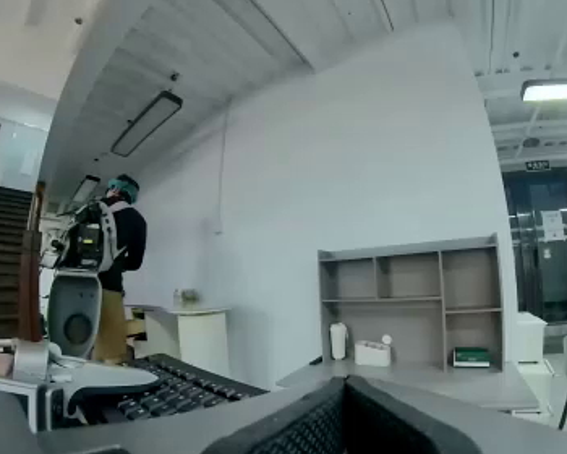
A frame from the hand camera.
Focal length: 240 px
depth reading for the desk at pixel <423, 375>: 0.80 m
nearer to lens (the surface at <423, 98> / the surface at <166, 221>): the surface at <423, 98>
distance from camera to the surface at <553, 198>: 1.99 m
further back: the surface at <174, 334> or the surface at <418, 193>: the surface at <174, 334>
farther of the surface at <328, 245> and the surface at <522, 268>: the surface at <522, 268>
